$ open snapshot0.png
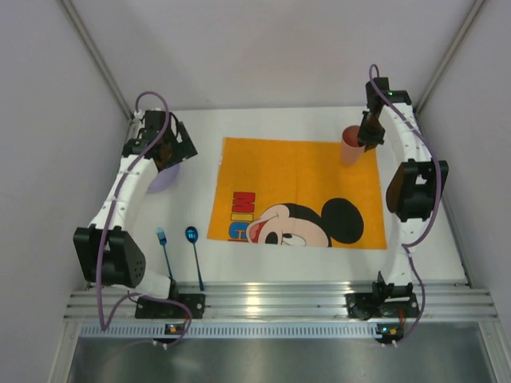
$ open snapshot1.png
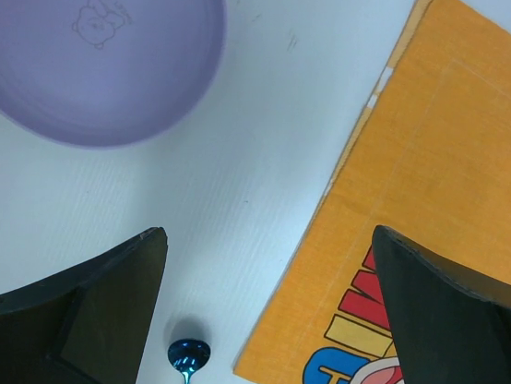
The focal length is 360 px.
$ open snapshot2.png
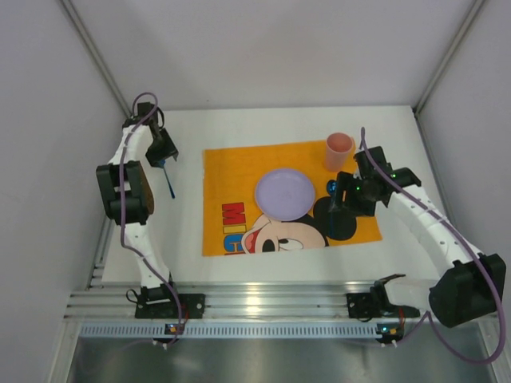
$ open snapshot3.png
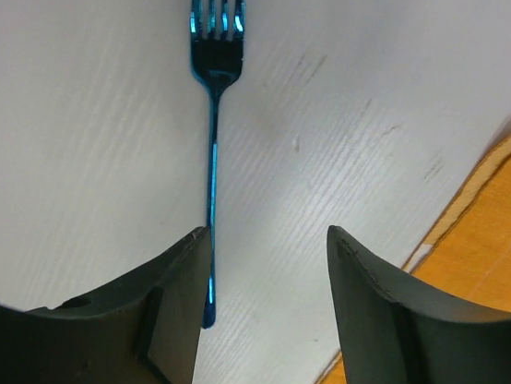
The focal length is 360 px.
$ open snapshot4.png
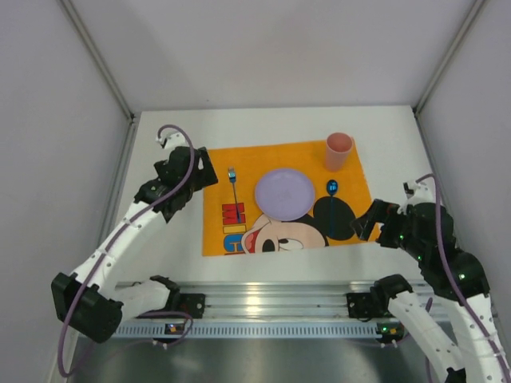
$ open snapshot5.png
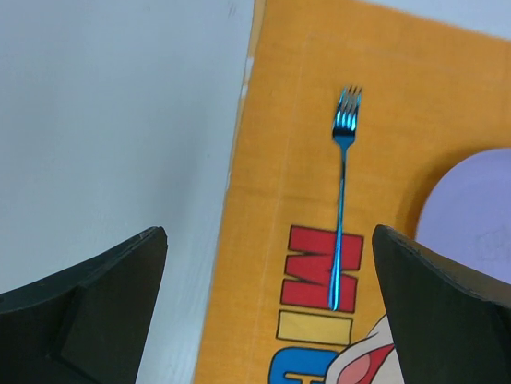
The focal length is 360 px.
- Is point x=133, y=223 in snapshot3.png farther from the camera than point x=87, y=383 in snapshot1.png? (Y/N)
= Y.
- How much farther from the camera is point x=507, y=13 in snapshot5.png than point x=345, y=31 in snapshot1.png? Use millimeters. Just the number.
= 71
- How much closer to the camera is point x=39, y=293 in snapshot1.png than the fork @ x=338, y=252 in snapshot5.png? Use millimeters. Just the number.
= 265
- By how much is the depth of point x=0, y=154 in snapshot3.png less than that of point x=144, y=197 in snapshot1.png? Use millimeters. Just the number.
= 140
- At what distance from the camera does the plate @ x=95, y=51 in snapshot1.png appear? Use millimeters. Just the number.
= 292
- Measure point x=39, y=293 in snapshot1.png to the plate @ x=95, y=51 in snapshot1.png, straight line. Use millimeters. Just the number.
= 263
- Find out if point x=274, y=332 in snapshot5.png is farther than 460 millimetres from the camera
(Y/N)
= N.
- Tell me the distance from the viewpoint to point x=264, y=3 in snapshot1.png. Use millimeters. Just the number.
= 303
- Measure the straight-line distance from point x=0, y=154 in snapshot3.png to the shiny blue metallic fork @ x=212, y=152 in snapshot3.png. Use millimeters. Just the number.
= 103
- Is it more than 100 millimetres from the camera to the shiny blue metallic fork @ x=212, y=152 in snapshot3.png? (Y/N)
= Y.
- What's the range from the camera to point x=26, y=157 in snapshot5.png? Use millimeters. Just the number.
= 325
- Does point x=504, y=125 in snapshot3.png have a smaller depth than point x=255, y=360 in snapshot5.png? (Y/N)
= Y.
